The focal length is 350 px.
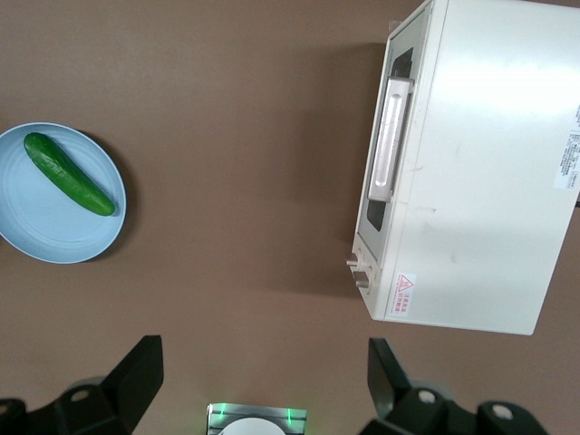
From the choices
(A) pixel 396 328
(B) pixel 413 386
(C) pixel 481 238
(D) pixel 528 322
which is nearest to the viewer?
(B) pixel 413 386

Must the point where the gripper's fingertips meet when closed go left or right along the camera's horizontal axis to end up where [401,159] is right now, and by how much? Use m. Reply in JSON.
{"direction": "right", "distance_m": 0.126}

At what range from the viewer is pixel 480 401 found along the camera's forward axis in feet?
2.287

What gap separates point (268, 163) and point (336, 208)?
0.449ft

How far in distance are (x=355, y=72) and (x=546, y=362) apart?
0.662 meters

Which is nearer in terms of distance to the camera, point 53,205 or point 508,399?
point 53,205

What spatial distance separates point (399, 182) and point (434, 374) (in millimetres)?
486

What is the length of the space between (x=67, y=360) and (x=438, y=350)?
0.702 meters

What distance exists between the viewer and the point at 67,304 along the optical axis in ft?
2.038

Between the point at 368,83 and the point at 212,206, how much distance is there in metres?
0.319

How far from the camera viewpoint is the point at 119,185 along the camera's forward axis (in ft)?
1.826

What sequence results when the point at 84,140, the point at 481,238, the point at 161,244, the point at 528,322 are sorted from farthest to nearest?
the point at 161,244 > the point at 84,140 > the point at 528,322 > the point at 481,238

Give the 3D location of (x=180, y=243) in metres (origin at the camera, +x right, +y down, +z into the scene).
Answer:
(-0.195, 0.044, 0.599)

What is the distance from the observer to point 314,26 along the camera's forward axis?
524 millimetres

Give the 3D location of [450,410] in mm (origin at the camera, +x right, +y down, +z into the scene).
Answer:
(42, 51, 92)

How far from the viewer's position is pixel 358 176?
1.906 feet

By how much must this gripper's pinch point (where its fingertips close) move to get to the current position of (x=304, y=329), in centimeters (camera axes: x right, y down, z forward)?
(2.8, 15.4, 49.2)

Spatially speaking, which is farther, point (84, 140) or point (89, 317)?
point (89, 317)

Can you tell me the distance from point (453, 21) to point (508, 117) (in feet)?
0.368

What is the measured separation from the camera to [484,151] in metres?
0.367

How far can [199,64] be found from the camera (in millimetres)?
532

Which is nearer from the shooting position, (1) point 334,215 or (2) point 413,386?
(2) point 413,386

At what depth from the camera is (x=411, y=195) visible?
14.88 inches

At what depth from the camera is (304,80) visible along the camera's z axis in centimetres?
54.2

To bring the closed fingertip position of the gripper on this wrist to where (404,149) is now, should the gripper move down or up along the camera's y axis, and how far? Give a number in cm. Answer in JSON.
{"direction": "up", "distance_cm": 12.7}

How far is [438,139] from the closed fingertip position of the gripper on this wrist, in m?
0.296

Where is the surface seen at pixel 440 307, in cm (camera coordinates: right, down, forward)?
(17.4, 10.6, 41.1)
